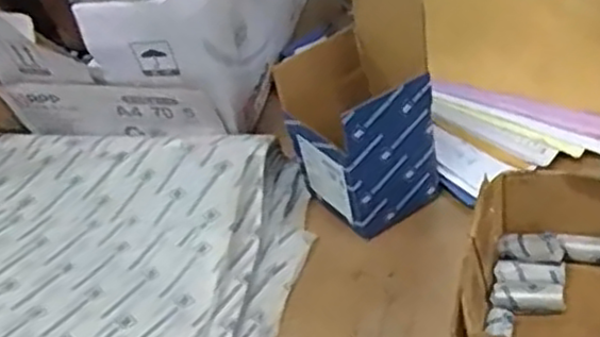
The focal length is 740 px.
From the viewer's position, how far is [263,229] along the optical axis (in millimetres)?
700

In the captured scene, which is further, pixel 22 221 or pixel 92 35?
pixel 22 221

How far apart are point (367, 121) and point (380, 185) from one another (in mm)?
74

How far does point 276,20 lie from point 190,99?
146 mm

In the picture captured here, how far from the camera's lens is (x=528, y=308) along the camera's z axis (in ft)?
1.902

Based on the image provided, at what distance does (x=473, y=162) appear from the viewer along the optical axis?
2.302ft

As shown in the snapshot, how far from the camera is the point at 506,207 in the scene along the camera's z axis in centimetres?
60.5

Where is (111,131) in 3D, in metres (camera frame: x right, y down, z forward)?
(-0.185, -0.038, 0.791)

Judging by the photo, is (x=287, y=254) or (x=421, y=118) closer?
(x=421, y=118)

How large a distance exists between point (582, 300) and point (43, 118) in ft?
1.839

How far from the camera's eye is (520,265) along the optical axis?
0.601 metres

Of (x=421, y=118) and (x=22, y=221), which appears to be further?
(x=22, y=221)

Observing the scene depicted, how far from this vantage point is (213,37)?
2.299 ft

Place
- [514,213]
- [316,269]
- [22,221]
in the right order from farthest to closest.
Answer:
[22,221] > [316,269] > [514,213]

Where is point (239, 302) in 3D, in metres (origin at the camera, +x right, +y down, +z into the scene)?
(-0.048, 0.115, 0.655)

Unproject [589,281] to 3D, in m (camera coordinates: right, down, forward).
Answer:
(0.244, 0.096, 0.593)

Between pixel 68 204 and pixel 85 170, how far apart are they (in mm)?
39

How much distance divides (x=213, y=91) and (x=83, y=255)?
0.614 ft

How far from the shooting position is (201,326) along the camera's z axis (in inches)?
24.83

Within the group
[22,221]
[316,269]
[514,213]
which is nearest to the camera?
[514,213]

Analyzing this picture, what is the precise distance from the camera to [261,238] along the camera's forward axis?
69.5 centimetres

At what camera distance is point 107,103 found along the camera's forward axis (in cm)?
76.4

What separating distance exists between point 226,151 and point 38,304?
203 mm
